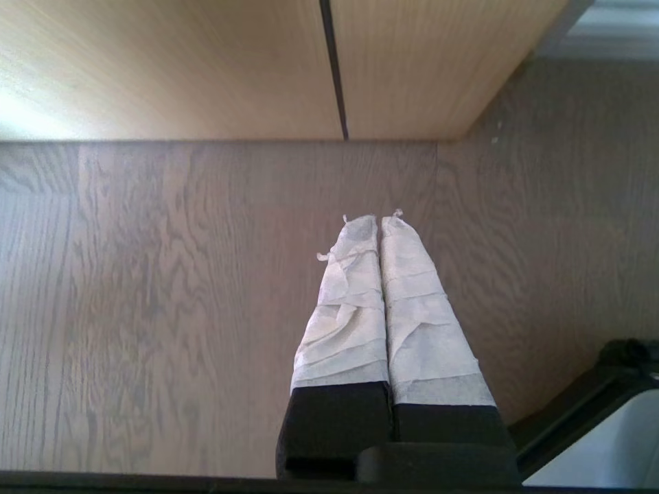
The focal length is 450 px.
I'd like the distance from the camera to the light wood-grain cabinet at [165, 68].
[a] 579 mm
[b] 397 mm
[b] 397 mm
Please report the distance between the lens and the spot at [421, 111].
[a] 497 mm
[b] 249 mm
[a] 497 mm
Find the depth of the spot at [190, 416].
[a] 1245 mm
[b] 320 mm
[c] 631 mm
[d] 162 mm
[c] 631 mm
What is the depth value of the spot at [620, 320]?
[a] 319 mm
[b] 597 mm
[b] 597 mm
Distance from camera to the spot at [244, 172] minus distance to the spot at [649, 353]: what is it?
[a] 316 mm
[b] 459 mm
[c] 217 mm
[c] 217 mm
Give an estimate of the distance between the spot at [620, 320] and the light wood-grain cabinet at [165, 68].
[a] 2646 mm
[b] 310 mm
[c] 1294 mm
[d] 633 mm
[d] 633 mm
